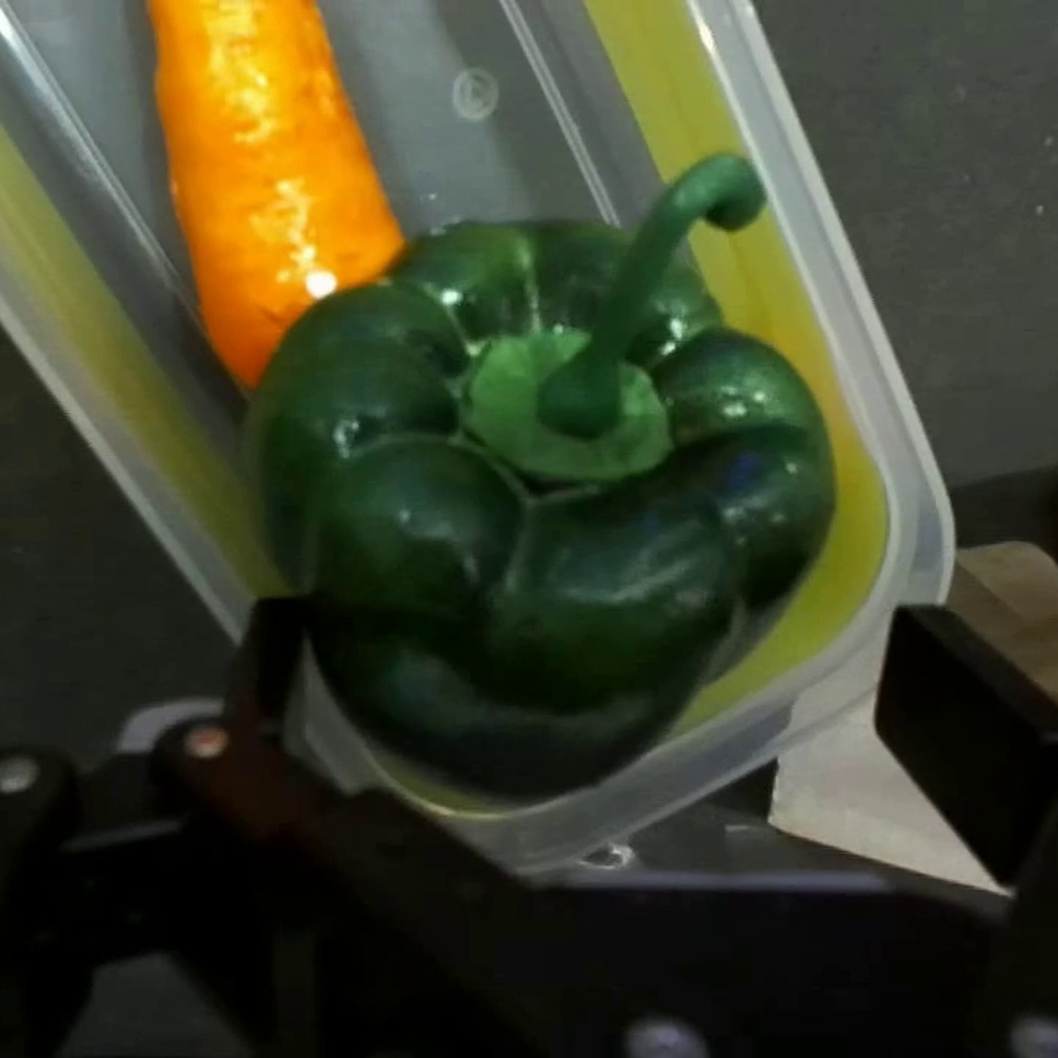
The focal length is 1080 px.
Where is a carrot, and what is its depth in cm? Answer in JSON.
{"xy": [268, 162], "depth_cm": 17.7}
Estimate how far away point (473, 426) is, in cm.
14.6
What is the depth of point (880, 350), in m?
0.24
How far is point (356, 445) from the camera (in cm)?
14.3
